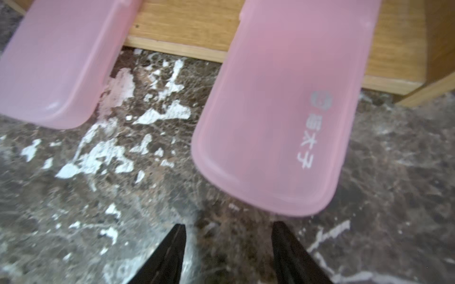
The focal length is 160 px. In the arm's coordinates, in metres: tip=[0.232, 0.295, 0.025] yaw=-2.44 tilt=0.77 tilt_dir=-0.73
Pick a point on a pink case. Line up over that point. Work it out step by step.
Pink case: pixel (320, 38)
Spot straight below the gripper: (229, 228)
Gap right in the image ~ 0.058 m
Gap up in the image ~ 0.101 m
Image right, in the arm's axes = (cos(yaw), sin(yaw)) = (cos(-2.44), sin(-2.44)) = (-0.764, -0.645)
Image up, in the arm's axes = (-sin(yaw), cos(yaw)) = (0.645, -0.764)
Move = gap right * image right + gap up * image up = 0.058 * (-0.764, -0.645) + 0.101 * (0.645, -0.764) = (0.021, -0.115) m
New position = tip + move = (0.232, 0.295) + (0.021, -0.115) = (0.253, 0.180) m
Length of the move = sqrt(0.021**2 + (-0.115)**2) = 0.117 m
Lined up already (within 0.02 m)? 0.117 >= 0.02, so no
